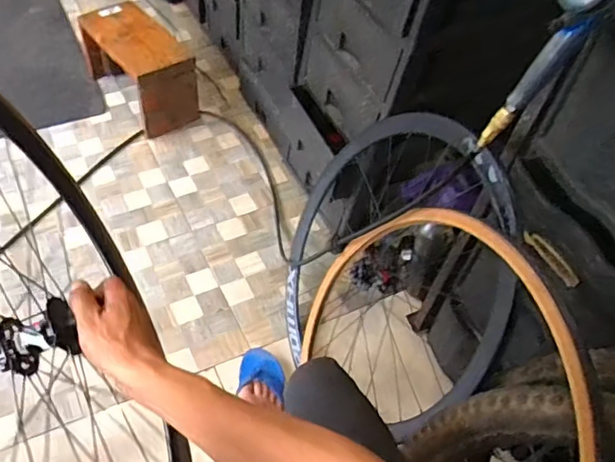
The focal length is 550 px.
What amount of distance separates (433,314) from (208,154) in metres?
0.83

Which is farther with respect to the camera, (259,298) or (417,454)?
(259,298)

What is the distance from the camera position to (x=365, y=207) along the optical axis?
1.27 m

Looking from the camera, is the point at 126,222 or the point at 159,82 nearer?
the point at 126,222

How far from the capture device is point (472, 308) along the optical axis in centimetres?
111.1

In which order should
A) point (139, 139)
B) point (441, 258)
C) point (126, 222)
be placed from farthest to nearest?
point (139, 139)
point (126, 222)
point (441, 258)

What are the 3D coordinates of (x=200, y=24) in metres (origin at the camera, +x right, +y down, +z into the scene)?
(-0.407, -0.775, 2.098)

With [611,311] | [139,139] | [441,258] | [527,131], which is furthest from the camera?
[139,139]

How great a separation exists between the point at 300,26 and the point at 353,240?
60.7 centimetres

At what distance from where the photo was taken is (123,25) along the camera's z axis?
5.476ft

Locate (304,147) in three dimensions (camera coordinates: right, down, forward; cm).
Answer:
(-1.1, -21.4, 144.6)

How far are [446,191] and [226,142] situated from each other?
75.6 centimetres

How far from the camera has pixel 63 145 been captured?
64.75 inches

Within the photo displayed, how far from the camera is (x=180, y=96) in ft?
5.71

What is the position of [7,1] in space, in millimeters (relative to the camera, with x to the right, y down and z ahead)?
(-1135, -868, 2046)

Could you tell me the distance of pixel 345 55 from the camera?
127.4 centimetres

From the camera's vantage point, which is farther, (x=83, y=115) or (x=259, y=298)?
(x=83, y=115)

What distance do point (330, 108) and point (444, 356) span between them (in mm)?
647

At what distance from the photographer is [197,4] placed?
2.06m

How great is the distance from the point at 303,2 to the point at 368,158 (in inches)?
16.79

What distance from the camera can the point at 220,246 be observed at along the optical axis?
1.46 meters

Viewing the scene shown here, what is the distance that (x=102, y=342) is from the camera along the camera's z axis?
0.49m

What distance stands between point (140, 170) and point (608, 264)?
1.24 meters
